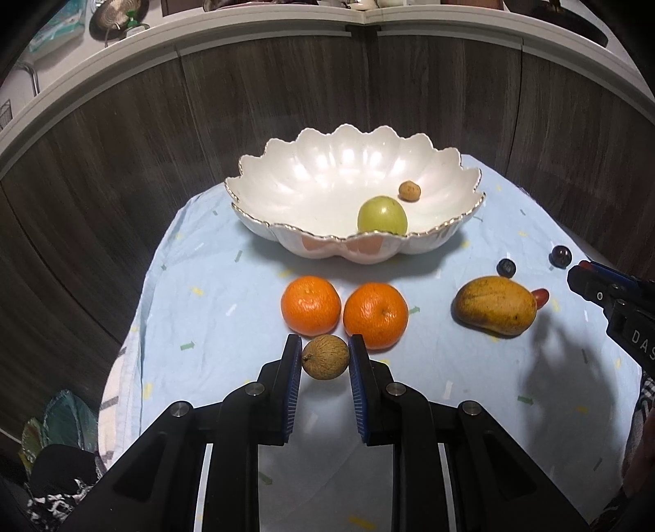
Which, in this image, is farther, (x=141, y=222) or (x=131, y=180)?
(x=141, y=222)

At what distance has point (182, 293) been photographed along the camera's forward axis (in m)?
0.228

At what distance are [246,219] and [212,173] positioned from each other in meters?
0.311

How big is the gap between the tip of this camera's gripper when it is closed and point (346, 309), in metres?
0.045

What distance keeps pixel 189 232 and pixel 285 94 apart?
1.142ft

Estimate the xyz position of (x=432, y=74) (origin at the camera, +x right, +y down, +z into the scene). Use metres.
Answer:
(0.229, -0.431, 0.364)

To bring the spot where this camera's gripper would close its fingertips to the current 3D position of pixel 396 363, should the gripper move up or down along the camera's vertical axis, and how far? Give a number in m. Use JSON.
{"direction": "down", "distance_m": 0.026}

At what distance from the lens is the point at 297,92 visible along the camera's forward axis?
42.4 centimetres

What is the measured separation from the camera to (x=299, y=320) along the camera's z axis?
0.568ft

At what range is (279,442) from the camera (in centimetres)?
6.2

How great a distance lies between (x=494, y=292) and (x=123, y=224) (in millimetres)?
548

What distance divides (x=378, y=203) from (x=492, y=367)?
0.558ft

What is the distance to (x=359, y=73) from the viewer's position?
0.473 m

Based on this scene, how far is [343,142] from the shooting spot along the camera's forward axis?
0.348 m

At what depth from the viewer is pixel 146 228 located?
1.268ft

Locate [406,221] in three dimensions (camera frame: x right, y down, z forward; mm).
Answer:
(76, -53, 222)

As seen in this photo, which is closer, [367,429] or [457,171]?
[367,429]

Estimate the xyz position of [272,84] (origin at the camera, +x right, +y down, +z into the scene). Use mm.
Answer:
(-104, -382, 382)

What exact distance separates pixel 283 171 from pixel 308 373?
0.959 feet

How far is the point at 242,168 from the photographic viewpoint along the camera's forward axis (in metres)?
0.273

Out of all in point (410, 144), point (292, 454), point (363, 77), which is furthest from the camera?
point (363, 77)

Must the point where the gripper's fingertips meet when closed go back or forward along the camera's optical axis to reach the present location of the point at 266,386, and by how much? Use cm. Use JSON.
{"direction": "back", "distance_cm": 5.3}

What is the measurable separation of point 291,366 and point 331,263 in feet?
0.518

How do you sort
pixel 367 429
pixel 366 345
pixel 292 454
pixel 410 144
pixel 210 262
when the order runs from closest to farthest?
pixel 367 429 → pixel 292 454 → pixel 366 345 → pixel 210 262 → pixel 410 144

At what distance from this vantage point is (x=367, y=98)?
1.753ft

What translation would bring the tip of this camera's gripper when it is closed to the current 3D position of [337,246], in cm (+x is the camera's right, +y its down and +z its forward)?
(1.0, -5.7, 5.1)
